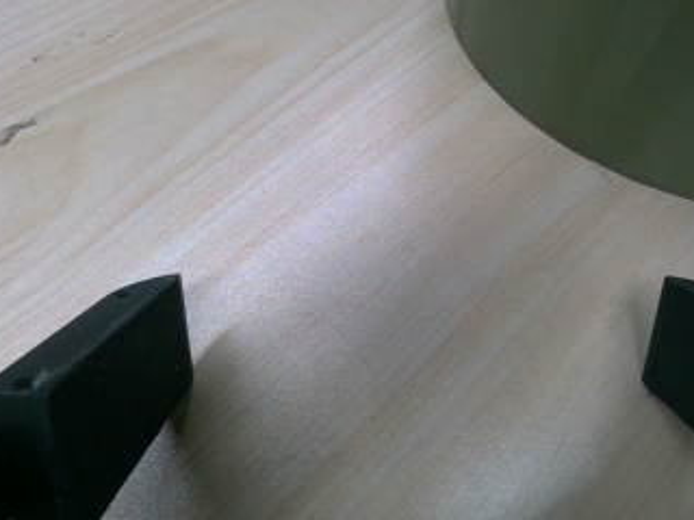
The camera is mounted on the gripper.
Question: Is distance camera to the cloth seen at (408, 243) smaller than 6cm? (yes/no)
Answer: I don't see the cloth anywhere in the frame.

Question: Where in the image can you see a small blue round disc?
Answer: I can't spot any small blue round disc.

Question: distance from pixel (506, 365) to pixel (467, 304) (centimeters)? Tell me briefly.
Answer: Looks like 1.5cm.

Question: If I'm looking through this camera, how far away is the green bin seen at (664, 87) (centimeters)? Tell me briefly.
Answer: Approximately 9.4cm.

